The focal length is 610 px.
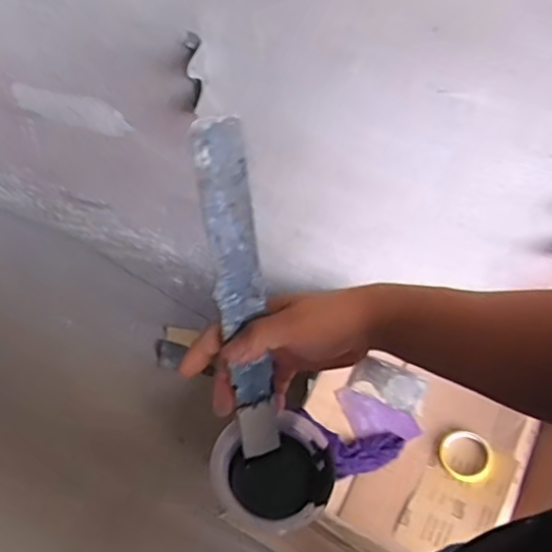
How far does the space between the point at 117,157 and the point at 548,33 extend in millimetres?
928

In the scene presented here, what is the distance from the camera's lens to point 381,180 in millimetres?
1069

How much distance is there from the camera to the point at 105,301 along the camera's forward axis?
1.69 meters

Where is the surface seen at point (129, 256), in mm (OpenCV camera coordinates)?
(-417, -54, 1715)

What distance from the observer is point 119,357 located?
1590 mm

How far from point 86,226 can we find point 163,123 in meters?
0.60

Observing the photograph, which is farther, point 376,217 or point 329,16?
point 376,217

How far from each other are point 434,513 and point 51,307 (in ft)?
3.65

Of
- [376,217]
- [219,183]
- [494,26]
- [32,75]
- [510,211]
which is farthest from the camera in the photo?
[32,75]

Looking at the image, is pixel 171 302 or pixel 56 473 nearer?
pixel 56 473

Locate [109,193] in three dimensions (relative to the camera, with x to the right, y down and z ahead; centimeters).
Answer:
(-41.7, -20.5, 151.0)

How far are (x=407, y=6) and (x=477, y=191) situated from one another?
0.31m

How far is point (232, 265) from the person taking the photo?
41.0cm

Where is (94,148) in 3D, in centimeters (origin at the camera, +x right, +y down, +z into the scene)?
(-41.6, -29.0, 138.3)

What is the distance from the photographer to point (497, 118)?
2.807ft

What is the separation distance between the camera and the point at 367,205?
44.65 inches

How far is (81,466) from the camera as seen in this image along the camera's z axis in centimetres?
142.5

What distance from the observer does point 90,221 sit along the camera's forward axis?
1677mm

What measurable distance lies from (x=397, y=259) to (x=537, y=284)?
0.25 metres

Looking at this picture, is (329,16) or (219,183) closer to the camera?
(219,183)

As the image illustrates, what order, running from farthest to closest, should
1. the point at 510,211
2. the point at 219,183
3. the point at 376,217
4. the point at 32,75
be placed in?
the point at 32,75 > the point at 376,217 > the point at 510,211 > the point at 219,183

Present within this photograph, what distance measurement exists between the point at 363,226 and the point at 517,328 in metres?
0.75

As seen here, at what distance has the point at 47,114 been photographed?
1.35m
